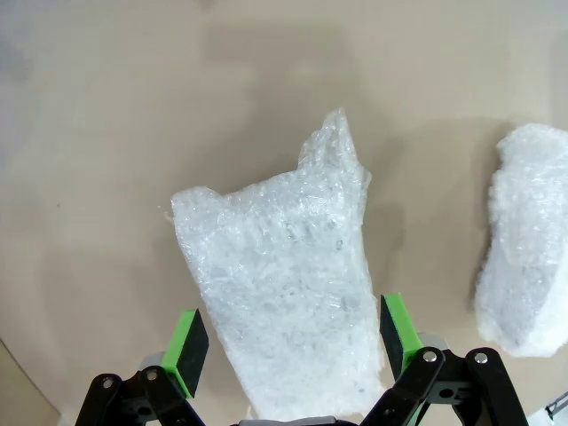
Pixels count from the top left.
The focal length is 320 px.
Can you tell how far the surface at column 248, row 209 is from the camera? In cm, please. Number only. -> 13
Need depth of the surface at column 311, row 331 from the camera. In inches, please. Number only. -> 6
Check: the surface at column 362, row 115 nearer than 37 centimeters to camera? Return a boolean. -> True
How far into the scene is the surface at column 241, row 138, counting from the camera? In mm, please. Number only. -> 170
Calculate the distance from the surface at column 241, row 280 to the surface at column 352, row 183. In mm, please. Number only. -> 62
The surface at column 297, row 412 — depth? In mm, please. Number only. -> 171
